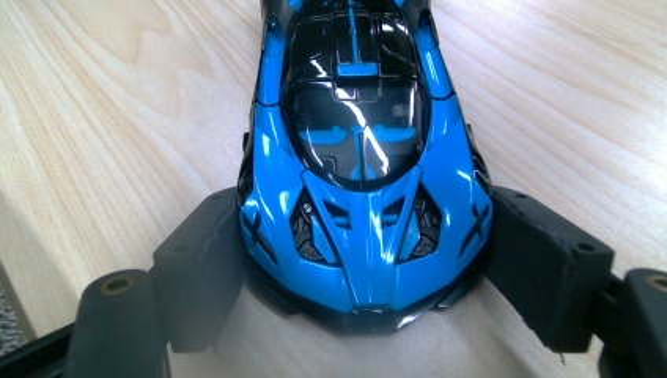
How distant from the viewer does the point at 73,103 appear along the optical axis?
0.454 ft

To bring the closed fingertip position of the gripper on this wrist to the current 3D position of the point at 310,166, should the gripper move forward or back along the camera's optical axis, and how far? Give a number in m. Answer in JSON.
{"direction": "back", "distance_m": 0.033}

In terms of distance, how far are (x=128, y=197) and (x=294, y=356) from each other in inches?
3.03

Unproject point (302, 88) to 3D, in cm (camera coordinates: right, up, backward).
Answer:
(-0.7, 2.4, -8.4)

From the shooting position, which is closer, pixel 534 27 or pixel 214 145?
pixel 214 145

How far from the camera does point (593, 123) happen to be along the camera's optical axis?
12.9cm

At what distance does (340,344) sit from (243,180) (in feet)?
0.17

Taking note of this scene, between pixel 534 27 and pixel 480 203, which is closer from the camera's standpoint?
pixel 480 203

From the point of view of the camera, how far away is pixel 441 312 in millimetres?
96

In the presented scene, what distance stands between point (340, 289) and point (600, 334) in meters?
0.05

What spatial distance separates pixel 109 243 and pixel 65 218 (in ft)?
0.07

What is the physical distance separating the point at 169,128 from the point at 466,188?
0.11 metres

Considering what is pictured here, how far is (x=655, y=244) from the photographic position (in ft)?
0.34

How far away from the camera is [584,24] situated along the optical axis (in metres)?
0.16

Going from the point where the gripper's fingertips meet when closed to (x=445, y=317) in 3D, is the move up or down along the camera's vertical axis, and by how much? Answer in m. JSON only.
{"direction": "down", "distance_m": 0.029}

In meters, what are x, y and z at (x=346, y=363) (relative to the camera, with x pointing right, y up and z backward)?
(0.004, -0.046, -0.090)

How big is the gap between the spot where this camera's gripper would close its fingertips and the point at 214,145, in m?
0.06

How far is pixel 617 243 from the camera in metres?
0.10

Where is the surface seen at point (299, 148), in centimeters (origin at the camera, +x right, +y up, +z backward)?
(-0.8, 0.9, -8.1)

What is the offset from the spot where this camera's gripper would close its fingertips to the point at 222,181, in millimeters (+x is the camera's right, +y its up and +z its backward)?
(-47, 9, -6)

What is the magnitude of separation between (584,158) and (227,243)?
0.12 metres

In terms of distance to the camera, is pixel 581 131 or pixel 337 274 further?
pixel 581 131

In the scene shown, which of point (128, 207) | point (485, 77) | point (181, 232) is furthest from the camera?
point (485, 77)

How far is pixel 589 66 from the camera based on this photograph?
0.14 meters

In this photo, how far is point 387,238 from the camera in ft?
0.24

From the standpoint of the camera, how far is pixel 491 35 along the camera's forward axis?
156 mm

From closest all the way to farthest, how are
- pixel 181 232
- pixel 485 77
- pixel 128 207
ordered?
pixel 181 232
pixel 128 207
pixel 485 77
